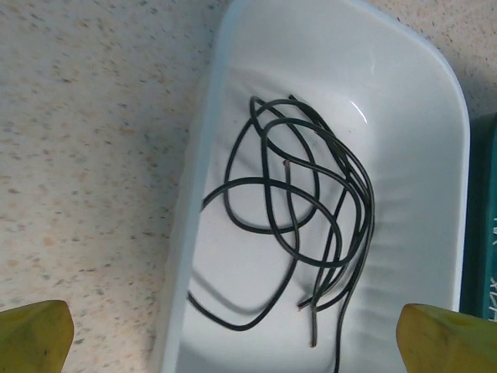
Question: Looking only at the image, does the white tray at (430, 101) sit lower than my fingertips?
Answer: No

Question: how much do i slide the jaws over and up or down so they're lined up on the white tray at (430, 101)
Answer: 12.9cm right; 3.4cm up

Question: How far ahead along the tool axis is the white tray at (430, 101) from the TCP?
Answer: About 15.6cm

